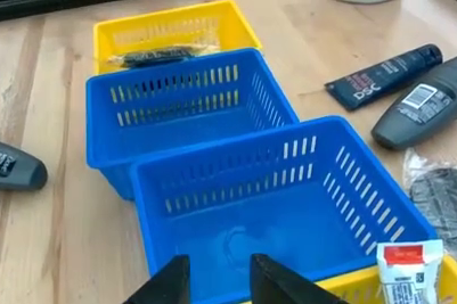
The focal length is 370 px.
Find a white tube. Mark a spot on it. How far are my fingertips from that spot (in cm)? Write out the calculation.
Where the fingertips would meet: pixel (218, 268), depth ≈ 10.9 cm
White tube: pixel (409, 297), depth ≈ 17.2 cm
Ahead = object depth - fingertip depth = 17.2 - 10.9 = 6.3 cm
Right of the fingertips ≈ 9.6 cm
Down from the fingertips ≈ 2.5 cm
Distance = √(ahead² + right² + down²) = √(6.3² + 9.6² + 2.5²) = 11.8 cm
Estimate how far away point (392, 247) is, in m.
0.178
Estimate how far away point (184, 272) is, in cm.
9.1
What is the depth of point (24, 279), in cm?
26.6
